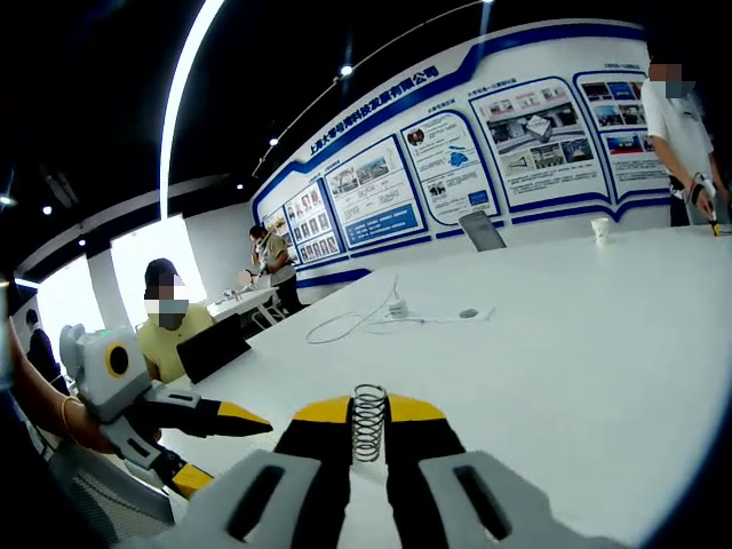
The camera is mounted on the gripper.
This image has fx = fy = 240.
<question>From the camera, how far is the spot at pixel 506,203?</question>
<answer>173.8 cm</answer>
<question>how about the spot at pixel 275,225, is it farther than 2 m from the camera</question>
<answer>yes</answer>
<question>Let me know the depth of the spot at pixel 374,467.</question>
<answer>18.9 cm</answer>
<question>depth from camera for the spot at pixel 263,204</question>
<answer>412.3 cm</answer>
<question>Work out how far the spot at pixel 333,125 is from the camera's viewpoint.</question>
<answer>249.4 cm</answer>
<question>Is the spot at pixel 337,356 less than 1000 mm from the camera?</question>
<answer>yes</answer>
